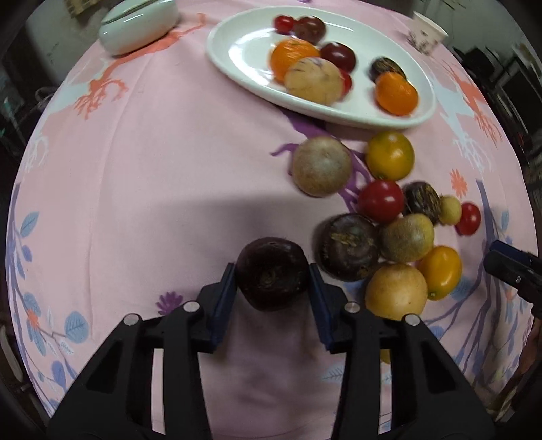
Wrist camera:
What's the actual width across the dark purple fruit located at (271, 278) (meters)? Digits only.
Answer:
0.039
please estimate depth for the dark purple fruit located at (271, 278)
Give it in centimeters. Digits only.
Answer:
10.5
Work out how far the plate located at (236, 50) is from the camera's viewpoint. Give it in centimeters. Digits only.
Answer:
17.0
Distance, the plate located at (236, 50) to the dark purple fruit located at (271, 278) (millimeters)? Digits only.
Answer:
222
